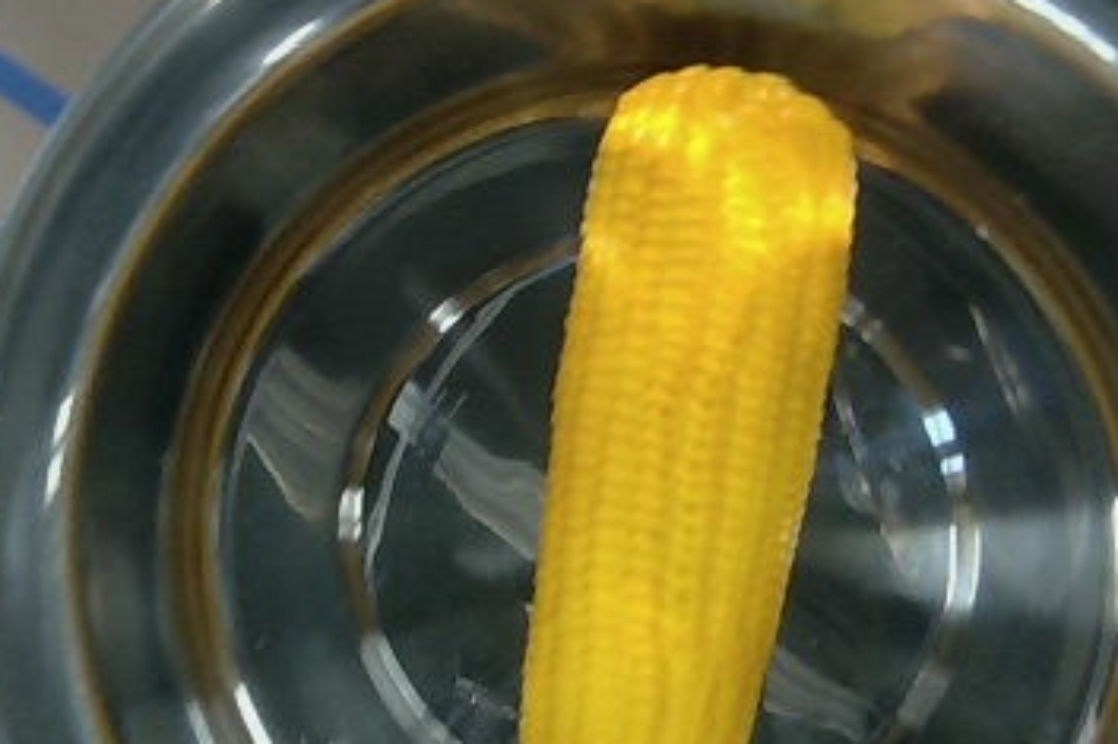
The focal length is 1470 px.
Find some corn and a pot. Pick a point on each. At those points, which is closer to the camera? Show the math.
Corn: pixel (701, 330), depth ≈ 26.0 cm
Pot: pixel (239, 473), depth ≈ 30.0 cm
Compare the depths: 26.0 < 30.0
Answer: corn
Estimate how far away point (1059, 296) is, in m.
0.263
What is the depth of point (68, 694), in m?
0.246
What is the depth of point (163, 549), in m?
0.282
